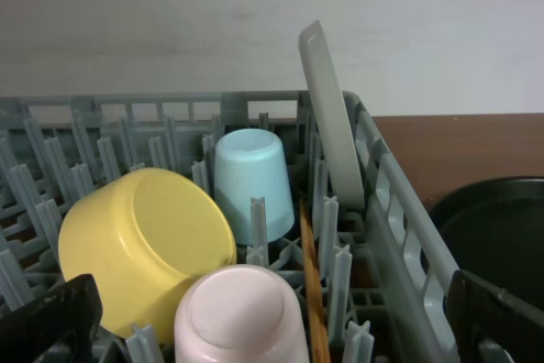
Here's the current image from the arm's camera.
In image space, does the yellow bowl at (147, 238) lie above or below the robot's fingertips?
above
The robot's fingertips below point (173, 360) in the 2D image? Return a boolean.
false
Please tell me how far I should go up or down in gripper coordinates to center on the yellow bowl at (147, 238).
2.1 inches down
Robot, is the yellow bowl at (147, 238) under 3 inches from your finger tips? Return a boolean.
false
